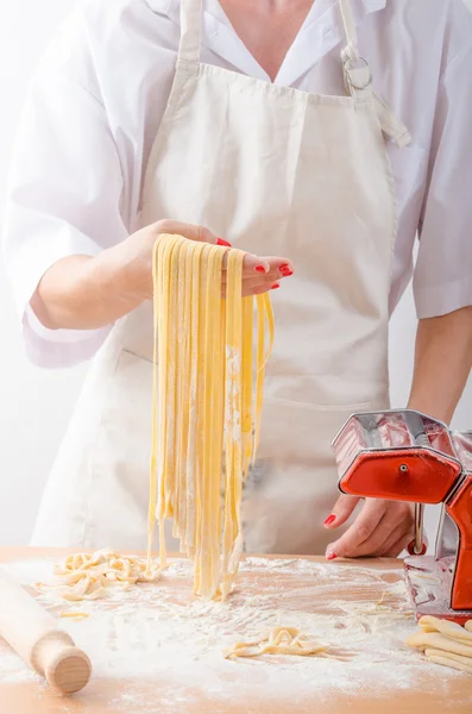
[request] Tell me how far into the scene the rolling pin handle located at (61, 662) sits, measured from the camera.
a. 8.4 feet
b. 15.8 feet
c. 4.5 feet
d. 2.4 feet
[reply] c
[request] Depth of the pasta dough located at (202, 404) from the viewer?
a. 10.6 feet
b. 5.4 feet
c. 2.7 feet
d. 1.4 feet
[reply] b
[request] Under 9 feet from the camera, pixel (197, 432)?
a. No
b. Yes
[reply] b
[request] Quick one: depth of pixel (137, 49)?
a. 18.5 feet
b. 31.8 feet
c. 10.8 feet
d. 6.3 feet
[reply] d
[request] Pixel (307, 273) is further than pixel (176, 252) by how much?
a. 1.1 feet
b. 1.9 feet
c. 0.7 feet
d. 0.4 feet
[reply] a
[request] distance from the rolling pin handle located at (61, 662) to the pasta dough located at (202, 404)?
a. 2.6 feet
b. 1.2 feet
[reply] b
